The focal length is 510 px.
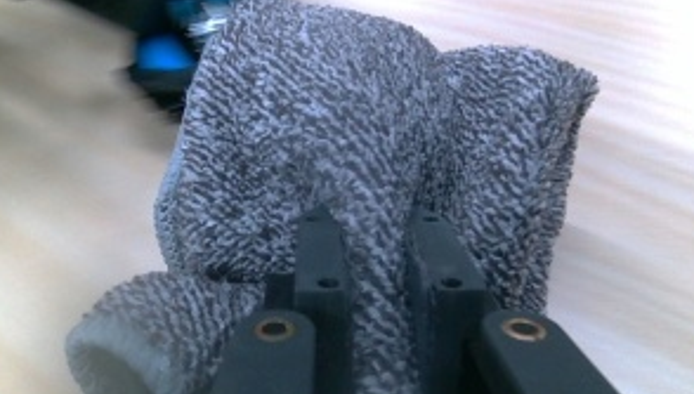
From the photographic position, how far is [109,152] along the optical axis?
0.201 m

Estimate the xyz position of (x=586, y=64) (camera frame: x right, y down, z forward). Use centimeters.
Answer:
(9.0, -5.0, 19.8)

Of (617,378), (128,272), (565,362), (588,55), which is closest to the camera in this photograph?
(565,362)

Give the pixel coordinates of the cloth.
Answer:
(355,126)

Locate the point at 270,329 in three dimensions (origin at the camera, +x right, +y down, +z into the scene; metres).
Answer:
(-0.010, 0.018, 0.067)

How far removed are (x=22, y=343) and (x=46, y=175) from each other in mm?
68

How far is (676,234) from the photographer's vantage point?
6.34 inches

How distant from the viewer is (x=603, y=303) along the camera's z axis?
152 mm

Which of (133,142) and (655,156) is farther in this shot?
(133,142)

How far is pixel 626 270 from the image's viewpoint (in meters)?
0.157

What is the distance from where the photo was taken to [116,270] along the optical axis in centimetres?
17.3

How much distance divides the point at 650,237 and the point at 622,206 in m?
0.013

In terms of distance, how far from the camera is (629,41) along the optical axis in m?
0.203

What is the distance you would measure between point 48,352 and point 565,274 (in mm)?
166

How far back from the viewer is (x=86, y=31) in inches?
9.48

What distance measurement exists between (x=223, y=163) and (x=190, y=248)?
0.020 m

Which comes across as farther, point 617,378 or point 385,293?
point 617,378

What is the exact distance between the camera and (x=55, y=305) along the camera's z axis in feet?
0.553
